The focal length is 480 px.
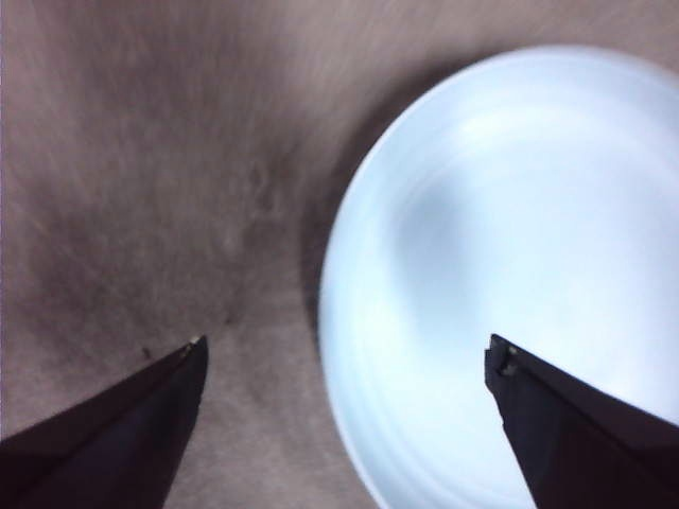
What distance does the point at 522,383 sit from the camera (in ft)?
0.36

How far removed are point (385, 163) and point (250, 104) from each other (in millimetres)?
59

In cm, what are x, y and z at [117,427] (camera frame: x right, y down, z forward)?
(-4.2, 3.1, 8.8)

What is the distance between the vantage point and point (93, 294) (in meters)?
0.17

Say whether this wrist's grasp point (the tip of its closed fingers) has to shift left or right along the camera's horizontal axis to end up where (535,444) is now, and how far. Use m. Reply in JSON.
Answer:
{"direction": "right", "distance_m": 0.041}

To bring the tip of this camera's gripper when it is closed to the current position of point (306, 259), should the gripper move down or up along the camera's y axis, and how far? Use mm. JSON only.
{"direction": "up", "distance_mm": 25}

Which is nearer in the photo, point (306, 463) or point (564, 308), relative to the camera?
point (306, 463)

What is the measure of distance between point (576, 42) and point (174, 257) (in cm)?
20.4

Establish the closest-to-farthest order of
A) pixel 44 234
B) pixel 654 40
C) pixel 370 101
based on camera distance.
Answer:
pixel 44 234, pixel 370 101, pixel 654 40

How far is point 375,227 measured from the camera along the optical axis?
0.625ft

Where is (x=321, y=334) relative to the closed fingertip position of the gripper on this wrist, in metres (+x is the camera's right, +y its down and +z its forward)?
(-0.009, 0.001, 0.036)

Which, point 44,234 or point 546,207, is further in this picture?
point 546,207

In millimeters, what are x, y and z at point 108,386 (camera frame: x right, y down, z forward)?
(-84, 46, 171)

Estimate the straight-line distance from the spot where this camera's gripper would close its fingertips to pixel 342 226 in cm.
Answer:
5.7

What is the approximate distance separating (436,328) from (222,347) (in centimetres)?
8.4

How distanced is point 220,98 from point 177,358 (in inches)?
4.52

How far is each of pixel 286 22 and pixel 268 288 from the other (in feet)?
0.36

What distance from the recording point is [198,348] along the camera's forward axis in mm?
123

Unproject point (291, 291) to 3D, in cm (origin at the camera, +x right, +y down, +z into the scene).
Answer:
(-2.2, 1.4, 18.8)

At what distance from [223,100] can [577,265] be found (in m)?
0.16

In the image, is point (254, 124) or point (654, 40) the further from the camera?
point (654, 40)

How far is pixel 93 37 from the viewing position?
0.602ft

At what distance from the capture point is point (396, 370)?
0.19m

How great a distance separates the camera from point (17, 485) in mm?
66

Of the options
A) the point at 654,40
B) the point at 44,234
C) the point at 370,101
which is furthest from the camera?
the point at 654,40

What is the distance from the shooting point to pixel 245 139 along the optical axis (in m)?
0.19

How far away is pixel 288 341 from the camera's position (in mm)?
186
